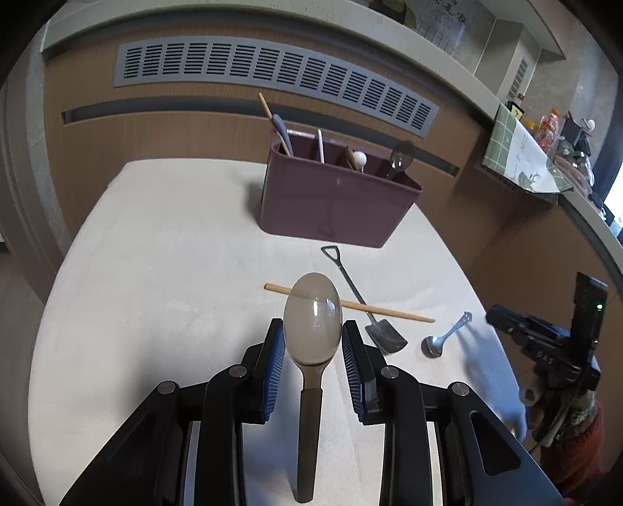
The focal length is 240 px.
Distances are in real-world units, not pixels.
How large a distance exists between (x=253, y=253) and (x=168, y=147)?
10.87 inches

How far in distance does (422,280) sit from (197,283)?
11.36 inches

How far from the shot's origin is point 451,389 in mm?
65

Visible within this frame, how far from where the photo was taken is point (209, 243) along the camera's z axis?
248 millimetres

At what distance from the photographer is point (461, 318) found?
0.289 m

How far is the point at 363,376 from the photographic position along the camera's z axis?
0.253 ft

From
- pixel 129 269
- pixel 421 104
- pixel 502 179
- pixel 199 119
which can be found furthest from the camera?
pixel 502 179

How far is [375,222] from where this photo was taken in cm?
29.3

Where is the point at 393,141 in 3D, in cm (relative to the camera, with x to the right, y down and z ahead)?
(16.2, -24.4, 41.6)

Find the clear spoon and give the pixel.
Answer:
(314, 311)

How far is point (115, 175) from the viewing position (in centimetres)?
31.9

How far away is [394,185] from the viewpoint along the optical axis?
24.9 cm

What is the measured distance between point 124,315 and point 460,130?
648mm

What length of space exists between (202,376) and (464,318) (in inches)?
13.11

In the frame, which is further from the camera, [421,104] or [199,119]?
[421,104]

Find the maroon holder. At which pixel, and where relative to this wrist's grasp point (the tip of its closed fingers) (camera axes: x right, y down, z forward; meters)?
[338, 194], offset (0.028, -0.110, 0.124)

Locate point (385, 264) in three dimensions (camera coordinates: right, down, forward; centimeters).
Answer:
(9.9, 0.1, 31.6)

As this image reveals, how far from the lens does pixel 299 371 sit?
18.6 centimetres

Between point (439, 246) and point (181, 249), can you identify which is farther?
point (439, 246)
